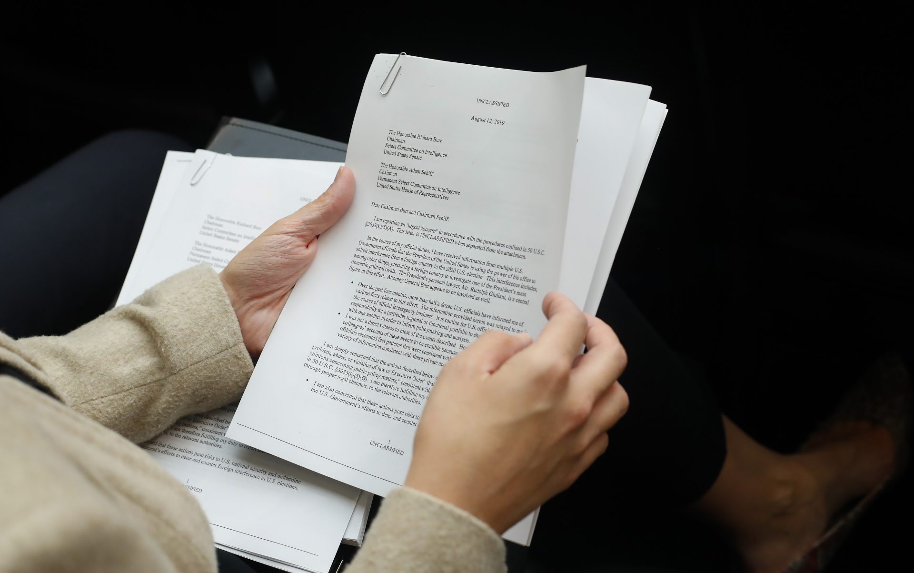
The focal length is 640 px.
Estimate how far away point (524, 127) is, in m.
0.39
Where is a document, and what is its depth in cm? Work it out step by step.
Location: (418, 260)
Endpoints: (301, 461), (527, 74)
Span in the image = sqrt((527 - 301)^2 + (461 - 74)^2) = 448 px
Real span: about 28.0 cm
Depth = focal length * real span / span in the image = 640 * 28.0 / 448 = 40.0 cm
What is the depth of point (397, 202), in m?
0.42
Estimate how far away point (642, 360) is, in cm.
49.4
